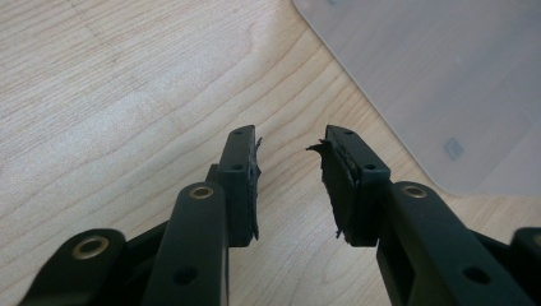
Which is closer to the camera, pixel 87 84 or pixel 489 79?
pixel 87 84

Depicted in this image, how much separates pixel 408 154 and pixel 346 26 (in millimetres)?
85

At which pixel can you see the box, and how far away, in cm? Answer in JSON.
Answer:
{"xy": [447, 77], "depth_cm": 17.7}

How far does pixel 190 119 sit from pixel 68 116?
54 mm

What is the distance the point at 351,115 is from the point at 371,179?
0.087 metres

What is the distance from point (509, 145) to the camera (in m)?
0.179

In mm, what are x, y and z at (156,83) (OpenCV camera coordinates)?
(-57, -35, 137)

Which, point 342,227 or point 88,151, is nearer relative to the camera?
point 342,227

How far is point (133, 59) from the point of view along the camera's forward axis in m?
0.137

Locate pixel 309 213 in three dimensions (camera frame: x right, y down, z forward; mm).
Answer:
(20, 31, 142)

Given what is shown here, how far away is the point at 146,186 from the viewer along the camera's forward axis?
0.128 m

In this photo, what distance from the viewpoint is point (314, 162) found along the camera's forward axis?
0.147 metres

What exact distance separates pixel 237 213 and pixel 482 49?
20.9 cm

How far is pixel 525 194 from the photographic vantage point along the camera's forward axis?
17.5 cm

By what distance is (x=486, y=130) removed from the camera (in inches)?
6.97

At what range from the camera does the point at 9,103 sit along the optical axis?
0.122 meters

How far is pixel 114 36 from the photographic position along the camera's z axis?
0.137 meters

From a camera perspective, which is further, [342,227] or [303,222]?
[303,222]
